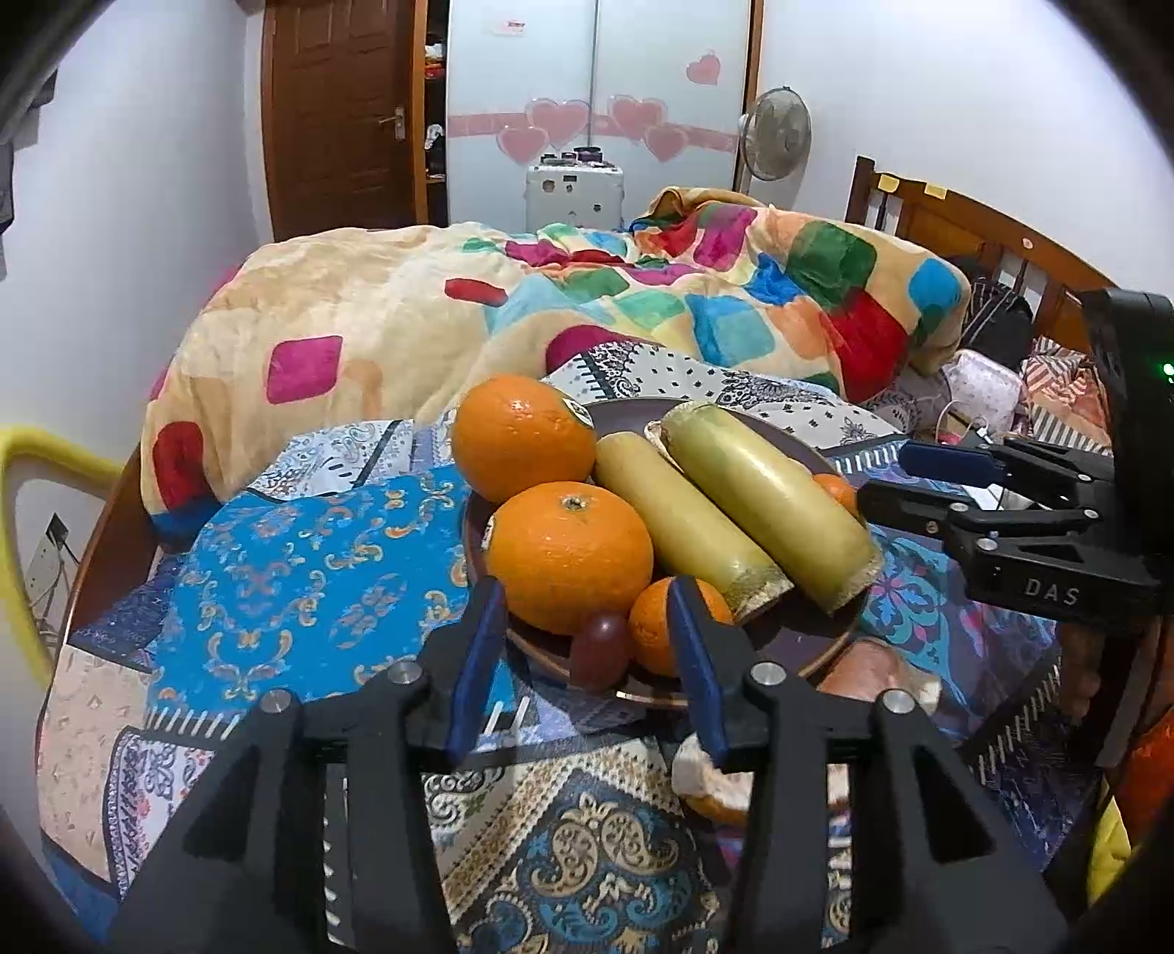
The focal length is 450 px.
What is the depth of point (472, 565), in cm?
17.9
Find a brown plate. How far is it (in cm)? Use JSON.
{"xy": [792, 634], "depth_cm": 16.1}
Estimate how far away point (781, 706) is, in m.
0.064
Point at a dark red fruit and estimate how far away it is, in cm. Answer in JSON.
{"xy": [601, 650], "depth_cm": 13.3}
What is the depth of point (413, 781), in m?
0.053
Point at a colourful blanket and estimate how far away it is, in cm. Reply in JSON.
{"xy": [340, 326], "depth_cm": 44.0}
